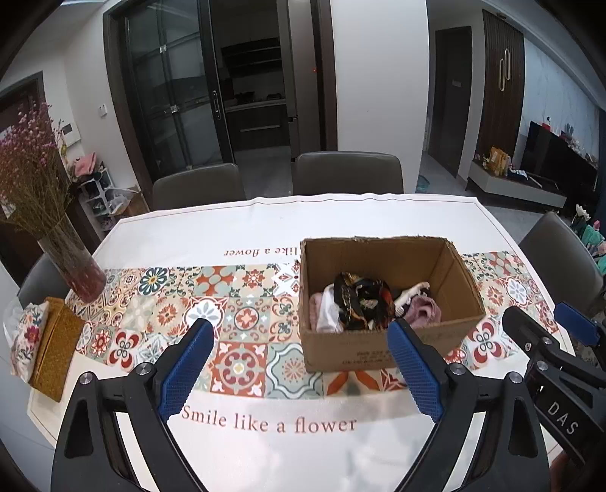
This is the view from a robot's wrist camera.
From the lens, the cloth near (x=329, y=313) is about 33.6 centimetres away.
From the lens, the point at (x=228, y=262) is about 54.1 centimetres away.
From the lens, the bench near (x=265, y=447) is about 25.6 centimetres away.
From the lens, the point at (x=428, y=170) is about 259.7 centimetres away.
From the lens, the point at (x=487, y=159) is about 176.8 centimetres away.
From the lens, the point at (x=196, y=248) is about 59.3 centimetres away.
